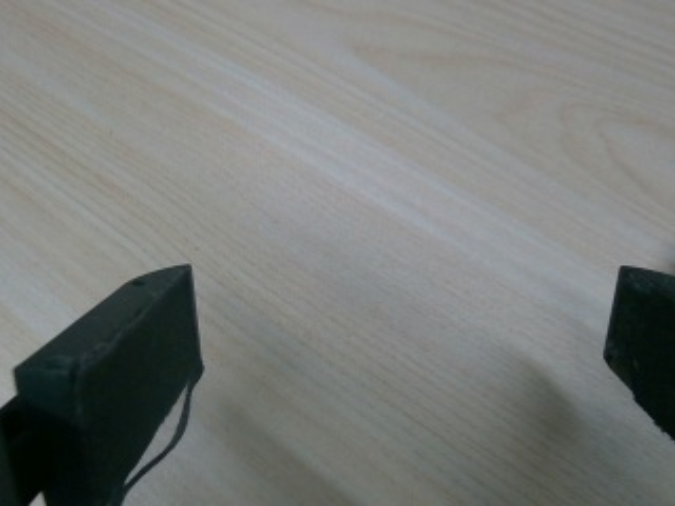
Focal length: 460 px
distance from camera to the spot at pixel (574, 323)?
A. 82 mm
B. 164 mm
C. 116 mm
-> C.
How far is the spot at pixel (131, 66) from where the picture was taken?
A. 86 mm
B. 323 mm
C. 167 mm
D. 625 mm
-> C.
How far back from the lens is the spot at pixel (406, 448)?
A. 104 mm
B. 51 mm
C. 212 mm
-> A.
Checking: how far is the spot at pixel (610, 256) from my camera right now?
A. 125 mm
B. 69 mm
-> A.
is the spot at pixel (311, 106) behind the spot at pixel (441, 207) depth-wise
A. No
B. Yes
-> B.
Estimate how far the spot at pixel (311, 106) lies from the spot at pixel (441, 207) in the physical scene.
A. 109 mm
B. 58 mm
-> B.
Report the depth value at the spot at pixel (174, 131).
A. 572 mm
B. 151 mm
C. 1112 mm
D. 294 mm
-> B.
